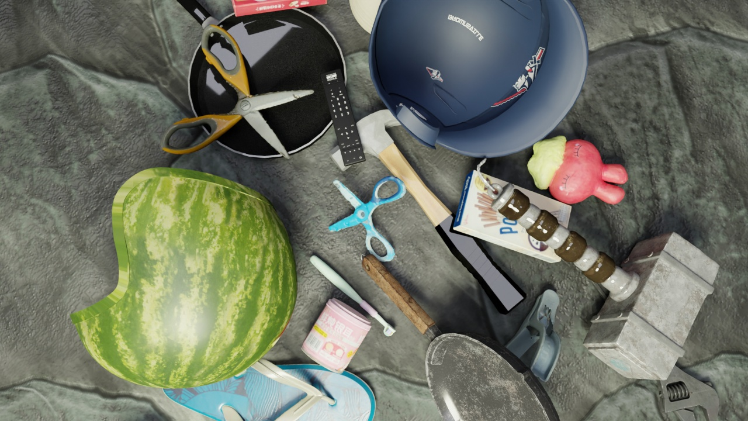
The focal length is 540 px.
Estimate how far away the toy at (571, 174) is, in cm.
73.2
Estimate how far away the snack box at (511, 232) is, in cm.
71.6
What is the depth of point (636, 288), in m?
0.64
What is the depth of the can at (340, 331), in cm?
70.7
